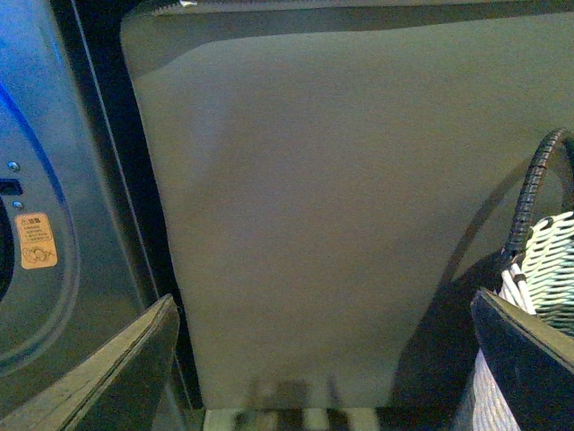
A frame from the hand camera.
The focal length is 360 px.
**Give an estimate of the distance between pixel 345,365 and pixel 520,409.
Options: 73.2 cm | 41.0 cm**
41.0 cm

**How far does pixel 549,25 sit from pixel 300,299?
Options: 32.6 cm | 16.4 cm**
32.6 cm

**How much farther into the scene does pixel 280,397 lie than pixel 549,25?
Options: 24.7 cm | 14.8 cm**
24.7 cm

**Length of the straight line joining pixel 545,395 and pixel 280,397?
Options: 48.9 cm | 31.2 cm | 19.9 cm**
48.9 cm

